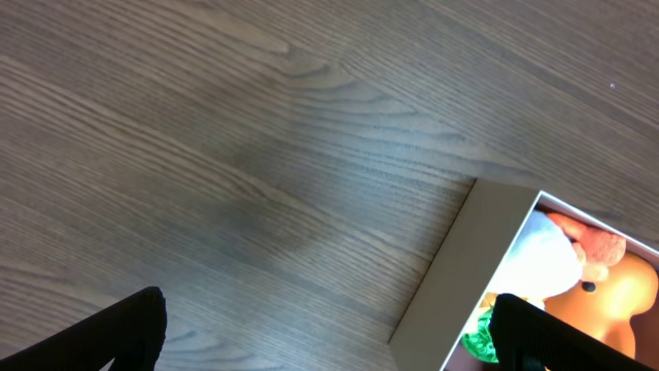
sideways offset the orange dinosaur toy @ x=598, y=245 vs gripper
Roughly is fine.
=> Approximately 21 cm to the right.
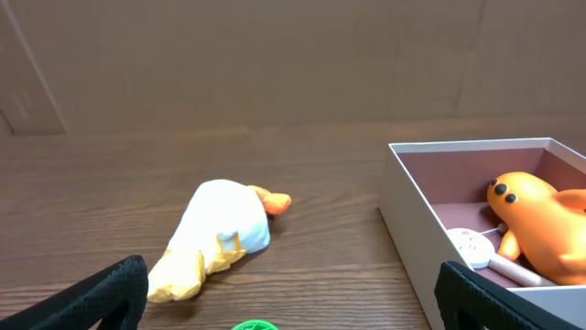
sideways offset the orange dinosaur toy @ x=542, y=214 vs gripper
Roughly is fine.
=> Approximately 24 cm to the right.
